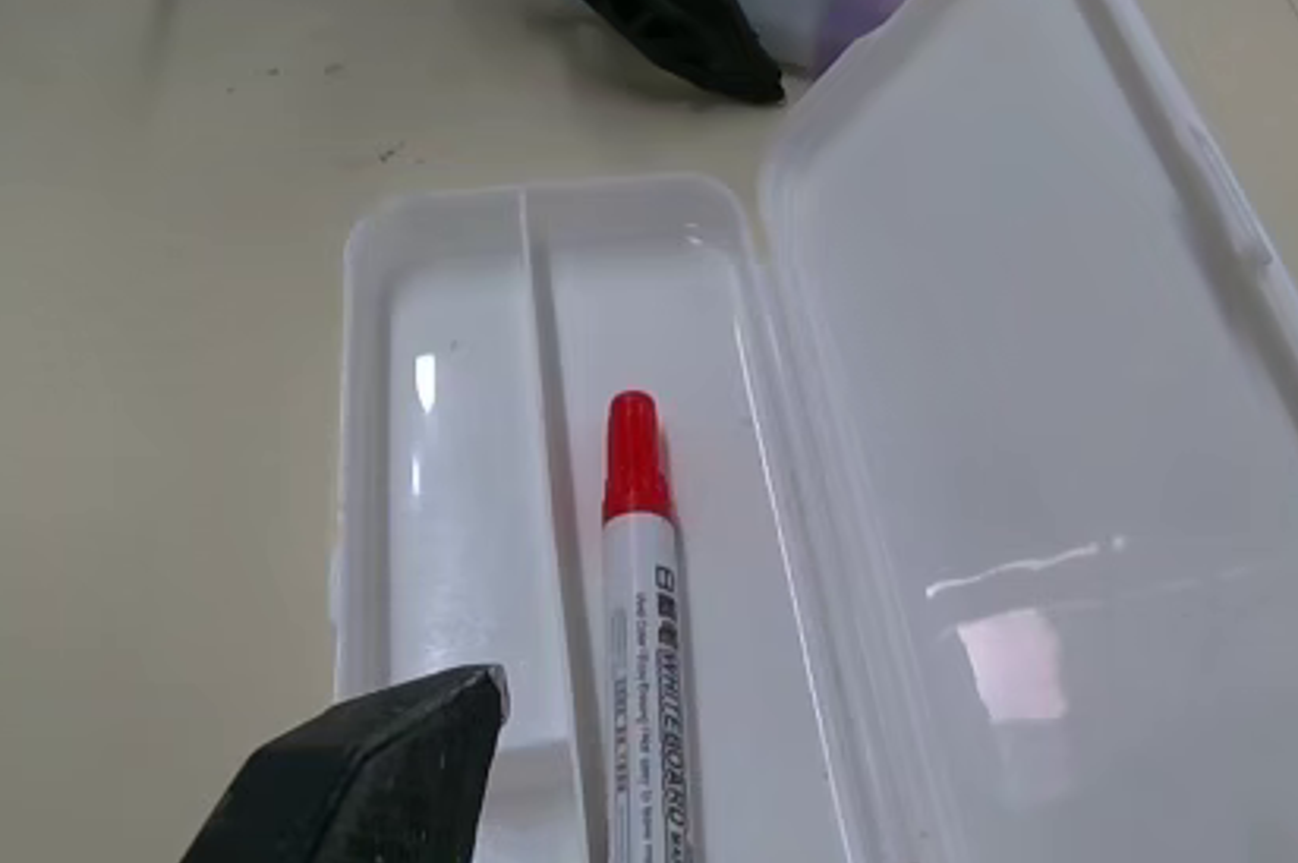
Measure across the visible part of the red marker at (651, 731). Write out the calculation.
Actual size ~ 1.4 cm
Edge pixels: (608, 732), (687, 731)
Size in pixels = sqrt((687 - 608)**2 + (732 - 731)**2) = 79 px
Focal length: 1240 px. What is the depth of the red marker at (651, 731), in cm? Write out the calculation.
Distance = focal length * actual size / size in pixels = 1240 * 1.4 / 79 = 22.0 cm
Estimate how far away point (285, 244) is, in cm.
28.4
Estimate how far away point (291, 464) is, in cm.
25.3
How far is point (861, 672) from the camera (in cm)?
24.0
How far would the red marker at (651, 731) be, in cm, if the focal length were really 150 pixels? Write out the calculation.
Distance = focal length * actual size / size in pixels = 150 * 1.4 / 79 = 2.7 cm
